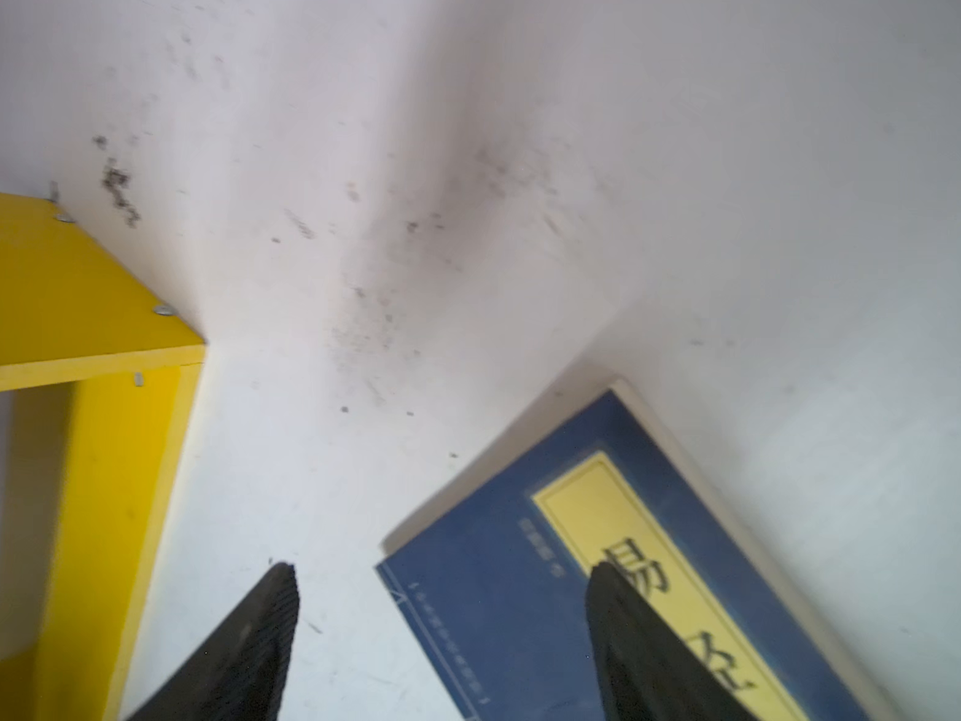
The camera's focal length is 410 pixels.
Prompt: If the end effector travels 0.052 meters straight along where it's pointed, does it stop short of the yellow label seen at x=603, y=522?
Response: No.

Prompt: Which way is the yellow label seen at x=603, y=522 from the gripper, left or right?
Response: Right.

